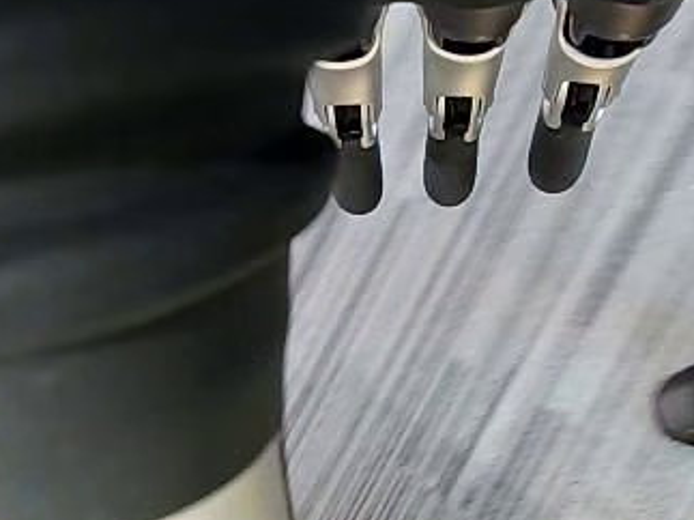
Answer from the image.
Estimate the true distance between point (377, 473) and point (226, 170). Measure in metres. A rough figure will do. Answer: 0.62
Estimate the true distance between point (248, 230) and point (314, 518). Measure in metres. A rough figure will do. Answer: 0.66
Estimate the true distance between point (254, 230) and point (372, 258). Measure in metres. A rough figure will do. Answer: 0.61
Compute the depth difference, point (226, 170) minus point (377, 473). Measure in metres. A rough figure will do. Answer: -0.58
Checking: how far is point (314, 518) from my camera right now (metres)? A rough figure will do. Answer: 0.67
